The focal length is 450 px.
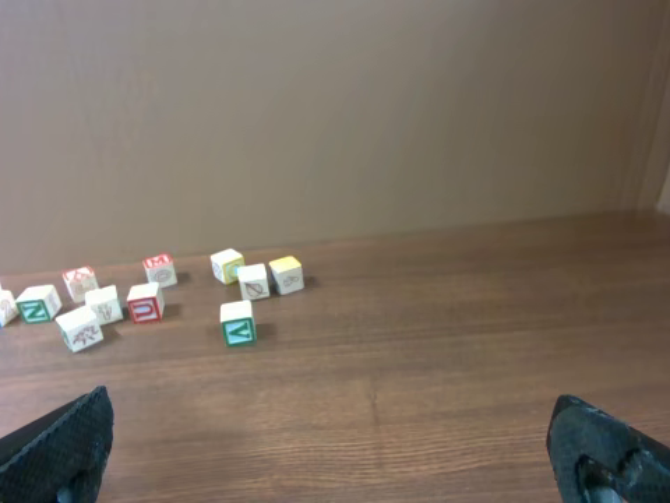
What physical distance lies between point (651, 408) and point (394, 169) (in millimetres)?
389

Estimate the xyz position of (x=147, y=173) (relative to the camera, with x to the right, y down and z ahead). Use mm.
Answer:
(-241, -100, 578)

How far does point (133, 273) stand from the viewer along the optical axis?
58.9 cm

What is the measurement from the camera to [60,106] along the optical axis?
53.2 centimetres

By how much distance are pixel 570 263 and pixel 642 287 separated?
0.079 metres

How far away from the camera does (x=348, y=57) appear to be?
542mm

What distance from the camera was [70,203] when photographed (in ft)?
1.923

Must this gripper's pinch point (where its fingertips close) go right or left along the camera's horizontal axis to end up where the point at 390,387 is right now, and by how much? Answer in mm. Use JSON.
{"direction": "right", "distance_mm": 46}

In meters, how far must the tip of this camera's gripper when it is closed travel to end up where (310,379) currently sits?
0.299

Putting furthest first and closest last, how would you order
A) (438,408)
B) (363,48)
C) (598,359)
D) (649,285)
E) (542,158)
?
1. (542,158)
2. (363,48)
3. (649,285)
4. (598,359)
5. (438,408)

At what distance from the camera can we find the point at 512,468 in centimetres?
29.5

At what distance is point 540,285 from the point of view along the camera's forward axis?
497 millimetres

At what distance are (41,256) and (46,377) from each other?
0.906 ft

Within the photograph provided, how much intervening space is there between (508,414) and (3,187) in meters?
0.633

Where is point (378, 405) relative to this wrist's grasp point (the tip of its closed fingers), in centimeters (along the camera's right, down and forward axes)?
(3.5, 8.5, 25.6)

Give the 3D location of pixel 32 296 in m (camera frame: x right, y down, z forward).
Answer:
(-0.331, 0.050, 0.489)

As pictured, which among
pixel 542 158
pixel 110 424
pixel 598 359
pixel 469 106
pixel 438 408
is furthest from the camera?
pixel 542 158

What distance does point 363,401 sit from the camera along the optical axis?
1.169 ft

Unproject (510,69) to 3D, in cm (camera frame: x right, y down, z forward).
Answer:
(22.0, -22.9, 56.8)

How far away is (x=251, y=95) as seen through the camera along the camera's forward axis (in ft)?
1.802

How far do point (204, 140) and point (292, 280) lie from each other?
215 mm

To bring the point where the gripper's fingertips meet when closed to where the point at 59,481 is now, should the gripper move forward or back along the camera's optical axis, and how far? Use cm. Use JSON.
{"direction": "back", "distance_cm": 1.7}

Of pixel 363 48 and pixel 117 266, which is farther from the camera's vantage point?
pixel 117 266

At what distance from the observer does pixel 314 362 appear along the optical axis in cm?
40.2

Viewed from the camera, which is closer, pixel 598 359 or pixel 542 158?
pixel 598 359

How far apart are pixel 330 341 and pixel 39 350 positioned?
289 mm
